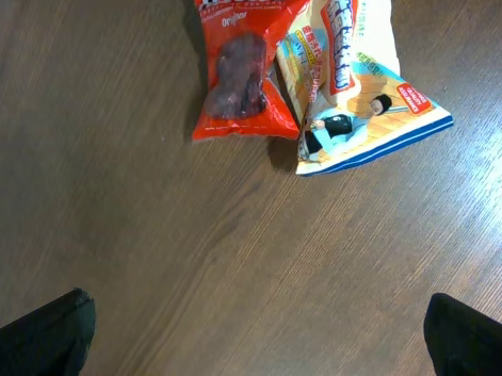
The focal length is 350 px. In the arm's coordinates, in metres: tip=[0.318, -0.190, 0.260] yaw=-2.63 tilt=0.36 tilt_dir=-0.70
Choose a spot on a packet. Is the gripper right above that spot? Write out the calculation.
Packet: at (366, 115)
Going straight down, the gripper lands at: (293, 193)
Error right in the image ≈ 0.061 m
Error up in the image ≈ 0.075 m
Image right, in the arm's axes = (cos(yaw), sin(yaw)) = (cos(-2.63), sin(-2.63)) = (-0.872, -0.490)
Image up, in the arm's axes = (-sin(yaw), cos(yaw)) = (0.490, -0.872)
Move = error right * image right + error up * image up = 0.061 * (-0.872, -0.490) + 0.075 * (0.490, -0.872) = (-0.016, -0.095) m
Target = tip + move = (0.318, -0.190) + (-0.016, -0.095) = (0.302, -0.285) m
Distance to move = sqrt((-0.016)^2 + (-0.095)^2) = 0.096 m
Lined up (within 0.02 m)? 0.096 >= 0.02, so no
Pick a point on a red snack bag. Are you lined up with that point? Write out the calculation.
Red snack bag: at (247, 19)
Going straight down, the gripper lands at: (293, 193)
Error right in the image ≈ -0.039 m
Error up in the image ≈ 0.154 m
Image right, in the arm's axes = (cos(yaw), sin(yaw)) = (cos(-2.63), sin(-2.63)) = (-0.872, -0.490)
Image up, in the arm's axes = (-sin(yaw), cos(yaw)) = (0.490, -0.872)
Move = error right * image right + error up * image up = -0.039 * (-0.872, -0.490) + 0.154 * (0.490, -0.872) = (0.109, -0.115) m
Target = tip + move = (0.318, -0.190) + (0.109, -0.115) = (0.427, -0.305) m
Distance to move = sqrt(0.109^2 + (-0.115)^2) = 0.158 m
Lined up (within 0.02 m)? 0.158 >= 0.02, so no
